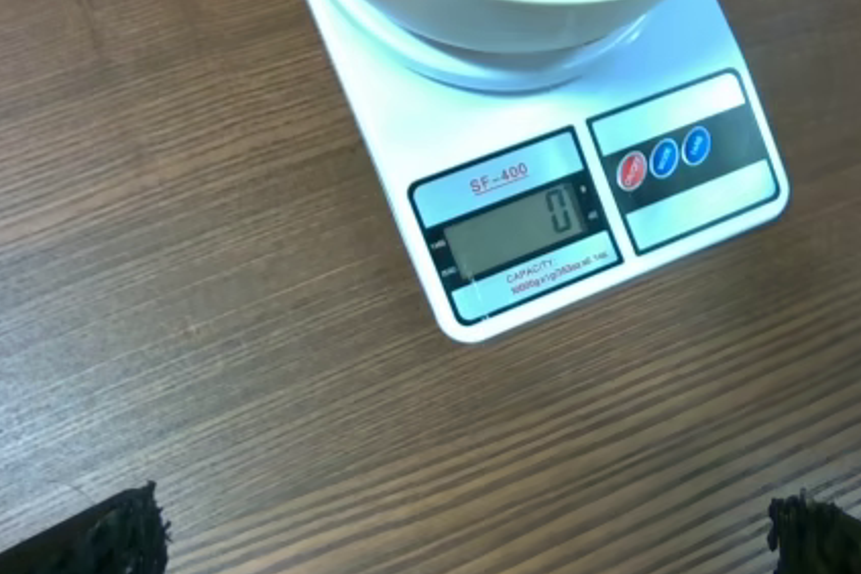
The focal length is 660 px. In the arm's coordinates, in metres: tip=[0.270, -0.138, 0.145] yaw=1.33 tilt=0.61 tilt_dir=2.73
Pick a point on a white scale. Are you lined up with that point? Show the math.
White scale: pixel (597, 182)
Spot straight below the gripper: (434, 444)
Offset right in the picture ≈ 0.058 m
Offset up in the picture ≈ 0.098 m
Picture right, in the arm's axes = (cos(yaw), sin(yaw)) = (cos(1.33), sin(1.33)) = (0.238, 0.971)
Picture up, in the arm's axes = (-sin(yaw), cos(yaw)) = (-0.971, 0.238)
Move = offset right × picture right + offset up × picture up = 0.058 × (0.238, 0.971) + 0.098 × (-0.971, 0.238) = (-0.081, 0.080) m
New position = tip + move = (0.270, -0.138) + (-0.081, 0.080) = (0.189, -0.058) m
Distance to move = √((-0.081)² + 0.080²) = 0.114 m
Lined up (within 0.02 m)? 0.114 ≥ 0.02, so no
